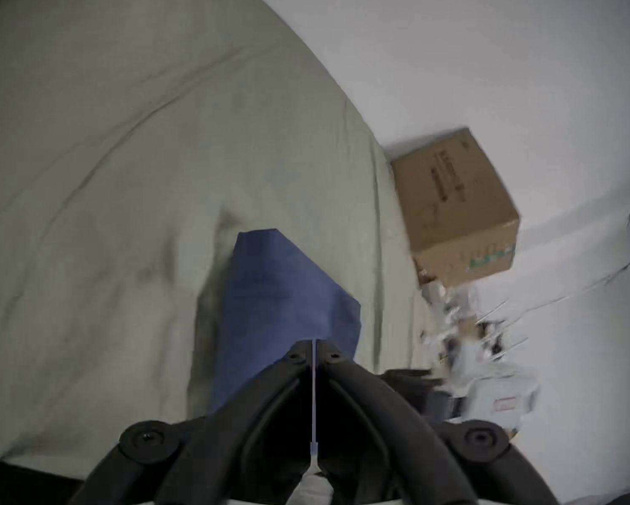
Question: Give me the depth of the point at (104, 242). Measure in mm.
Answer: 117 millimeters.

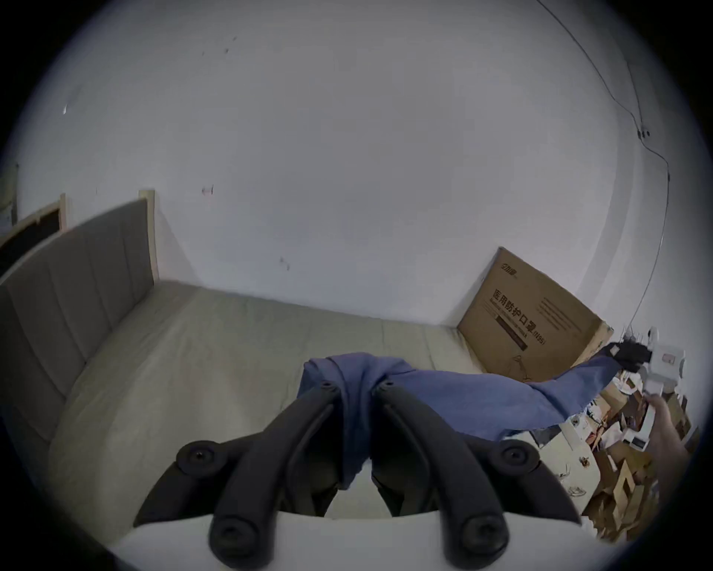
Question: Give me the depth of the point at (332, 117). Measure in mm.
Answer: 530 millimeters.

